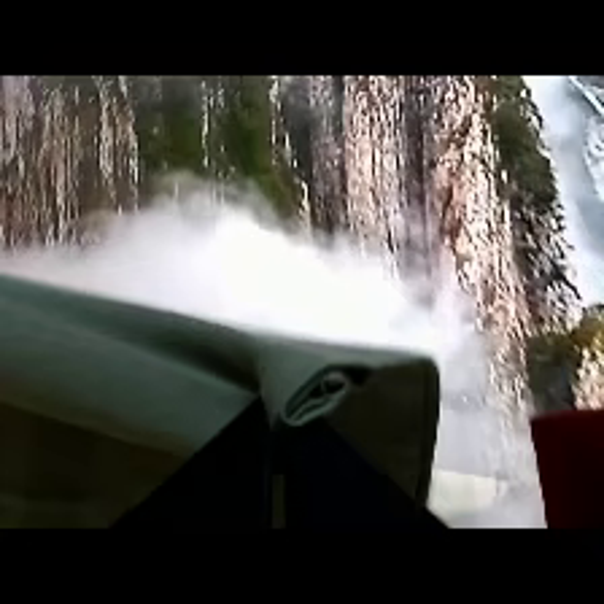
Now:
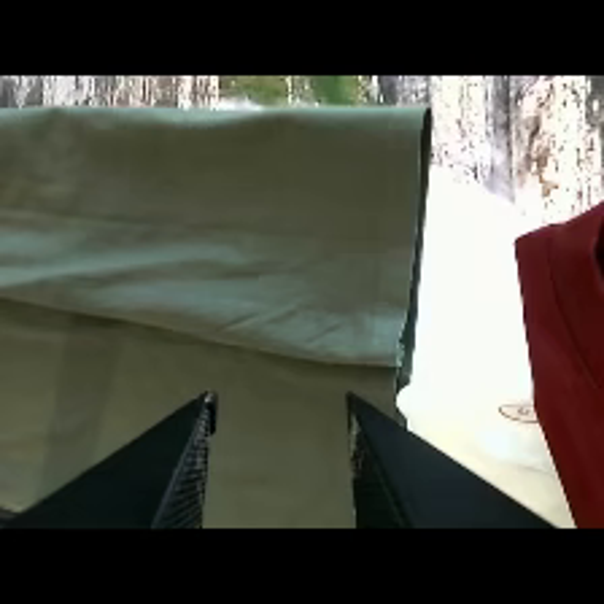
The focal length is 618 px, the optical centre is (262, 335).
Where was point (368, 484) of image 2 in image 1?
on the gripper
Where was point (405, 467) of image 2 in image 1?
on the gripper
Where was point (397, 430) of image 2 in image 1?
on the gripper
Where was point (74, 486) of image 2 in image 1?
on the gripper
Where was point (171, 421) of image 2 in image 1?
on the gripper
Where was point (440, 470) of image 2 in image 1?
on the gripper
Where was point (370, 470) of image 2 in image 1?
on the gripper
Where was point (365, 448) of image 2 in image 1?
on the gripper
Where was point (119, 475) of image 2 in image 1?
on the gripper
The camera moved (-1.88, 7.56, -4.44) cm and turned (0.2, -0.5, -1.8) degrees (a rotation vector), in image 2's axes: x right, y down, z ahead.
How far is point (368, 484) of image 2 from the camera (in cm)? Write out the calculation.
In image 1: it moves with the camera, so can't triangulate
Depth by eye ≈ 14.0 cm
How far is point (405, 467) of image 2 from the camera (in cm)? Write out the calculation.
In image 1: it moves with the camera, so can't triangulate
Depth by eye ≈ 12.0 cm
